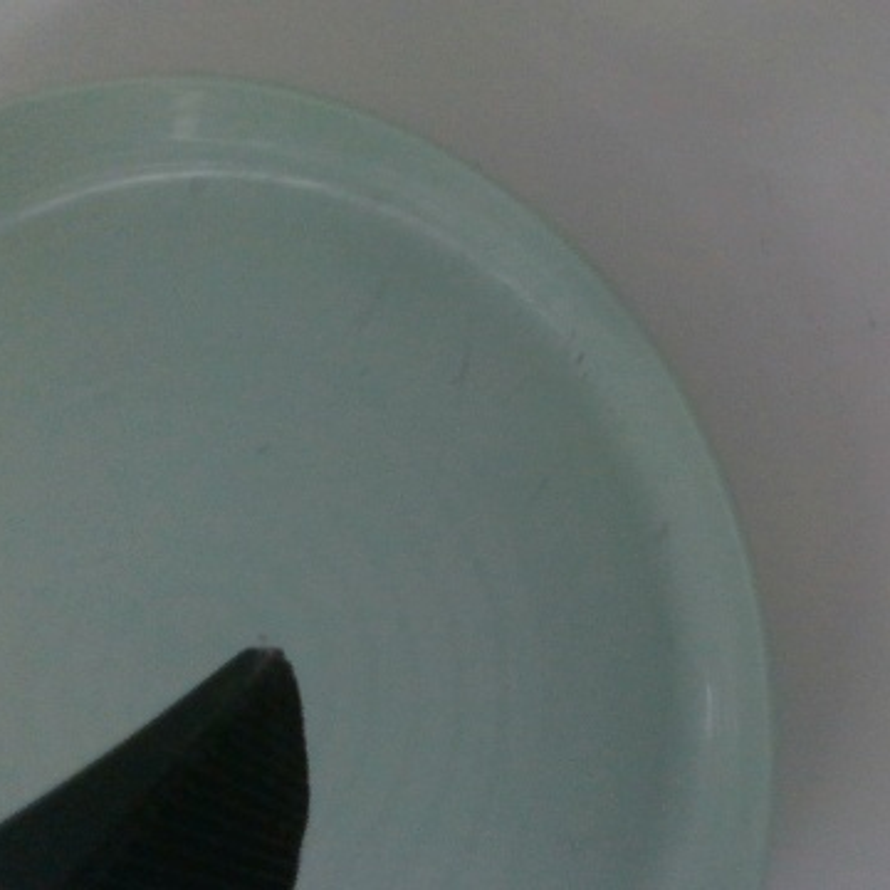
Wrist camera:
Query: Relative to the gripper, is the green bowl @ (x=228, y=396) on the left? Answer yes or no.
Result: Yes
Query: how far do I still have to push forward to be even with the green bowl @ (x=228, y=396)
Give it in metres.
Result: Around 0.075 m to go.
